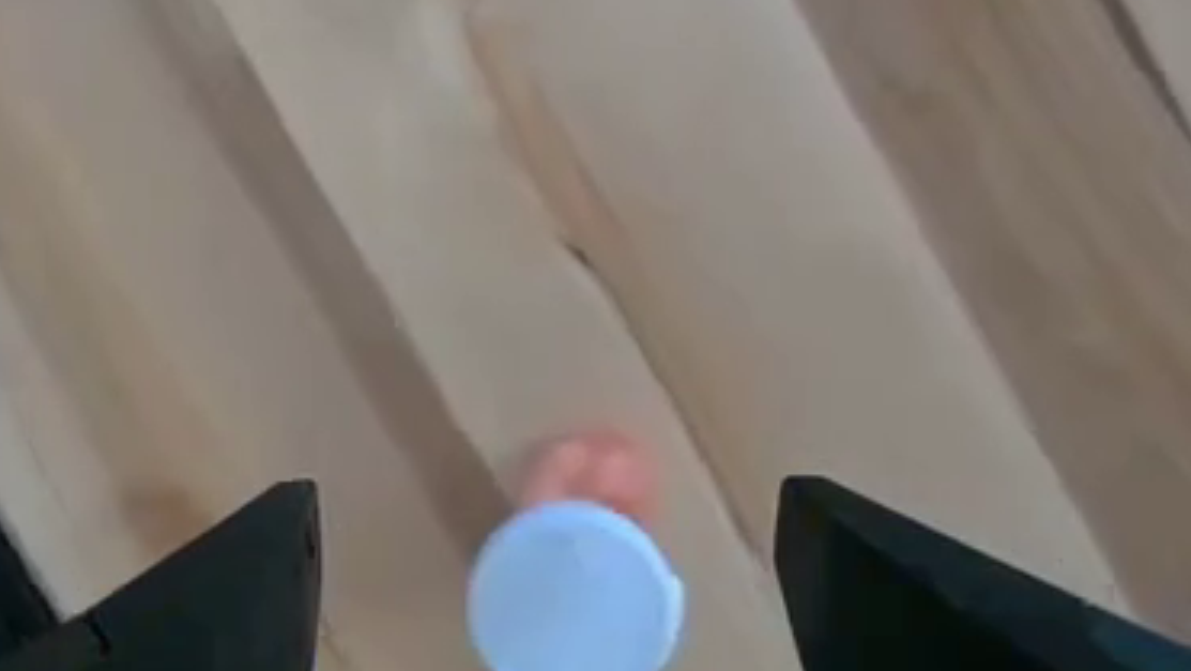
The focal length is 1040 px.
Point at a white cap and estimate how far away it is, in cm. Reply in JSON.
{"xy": [569, 585], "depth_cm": 13.4}
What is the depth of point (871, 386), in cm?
17.7
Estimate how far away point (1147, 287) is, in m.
0.167
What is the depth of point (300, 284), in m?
0.192
